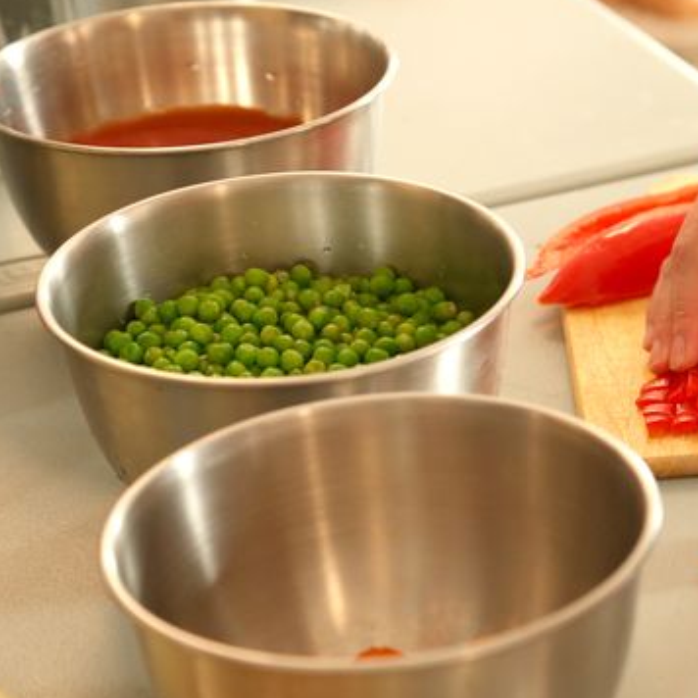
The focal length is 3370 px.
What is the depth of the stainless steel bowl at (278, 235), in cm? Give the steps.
Edge pixels: (64, 357), (519, 244)
Physical size ≈ 21.7 cm
Apparent size = sqrt((519 - 64)^2 + (357 - 244)^2) = 469 px
Distance from the camera = focal length * physical size / apparent size = 3370 * 21.7 / 469 = 155.9 cm
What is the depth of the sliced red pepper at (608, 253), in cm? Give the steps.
Edge pixels: (539, 299), (678, 234)
Physical size ≈ 7.5 cm
Apparent size = sqrt((678 - 539)^2 + (299 - 234)^2) = 153 px
Distance from the camera = focal length * physical size / apparent size = 3370 * 7.5 / 153 = 165.2 cm
